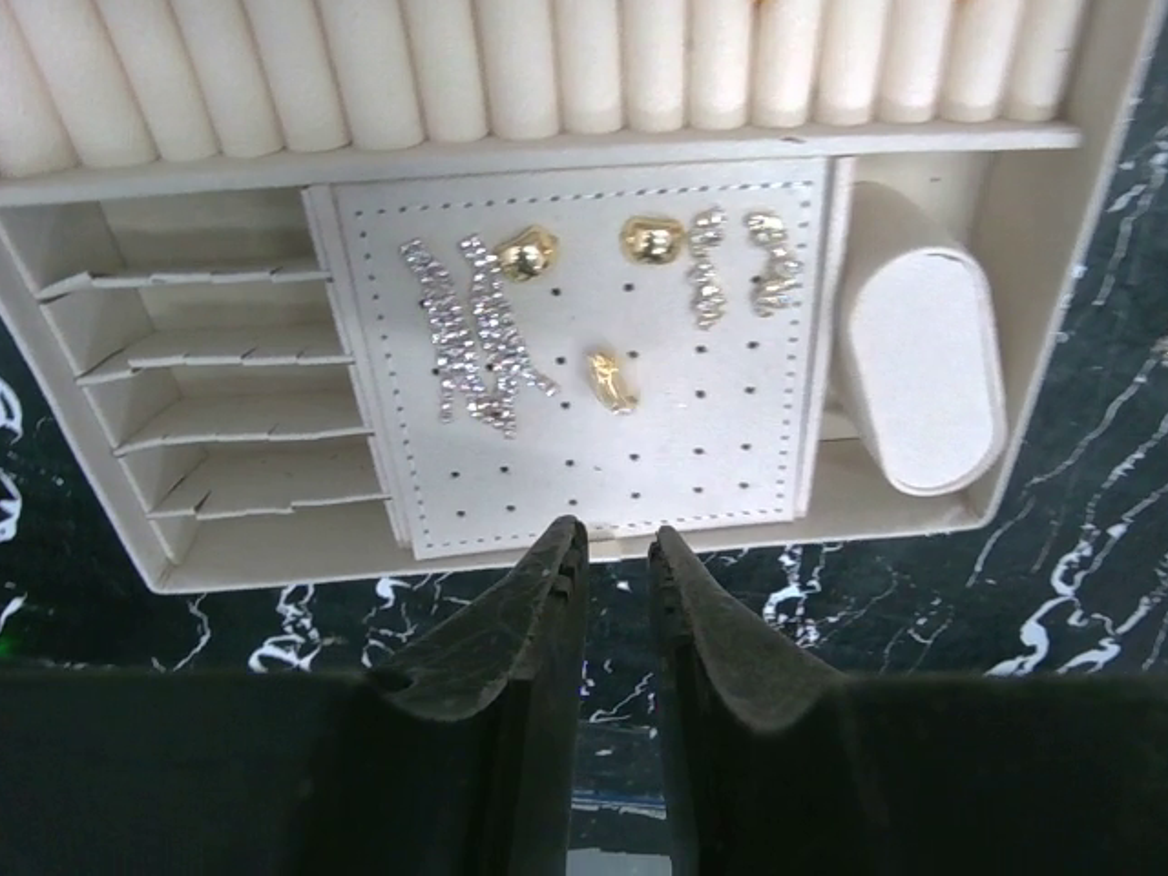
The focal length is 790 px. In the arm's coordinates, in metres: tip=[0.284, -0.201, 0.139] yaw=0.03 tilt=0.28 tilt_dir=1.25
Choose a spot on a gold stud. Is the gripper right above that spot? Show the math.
Gold stud: pixel (530, 254)
Where the gripper would land: (596, 403)
Offset right in the picture ≈ -0.014 m
Offset up in the picture ≈ 0.037 m
Picture right, in the arm's axes = (cos(yaw), sin(yaw)) = (cos(0.03), sin(0.03)) = (1.000, 0.030)
Picture up, in the arm's axes = (-sin(yaw), cos(yaw)) = (-0.030, 1.000)
Move = offset right * picture right + offset up * picture up = -0.014 * (1.000, 0.030) + 0.037 * (-0.030, 1.000) = (-0.015, 0.037) m
Target = tip + move = (0.284, -0.201) + (-0.015, 0.037) = (0.269, -0.164) m
Length of the move = sqrt((-0.015)^2 + 0.037^2) = 0.040 m
Lined up (within 0.02 m)? 0.040 >= 0.02, so no
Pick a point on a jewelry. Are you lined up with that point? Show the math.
Jewelry: pixel (778, 281)
Where the gripper would land: (596, 403)
Offset right in the picture ≈ 0.040 m
Offset up in the picture ≈ 0.030 m
Picture right, in the arm's axes = (cos(yaw), sin(yaw)) = (cos(0.03), sin(0.03)) = (1.000, 0.030)
Picture up, in the arm's axes = (-sin(yaw), cos(yaw)) = (-0.030, 1.000)
Move = offset right * picture right + offset up * picture up = 0.040 * (1.000, 0.030) + 0.030 * (-0.030, 1.000) = (0.039, 0.031) m
Target = tip + move = (0.284, -0.201) + (0.039, 0.031) = (0.323, -0.170) m
Length of the move = sqrt(0.039^2 + 0.031^2) = 0.050 m
Lined up (within 0.02 m)? 0.050 >= 0.02, so no
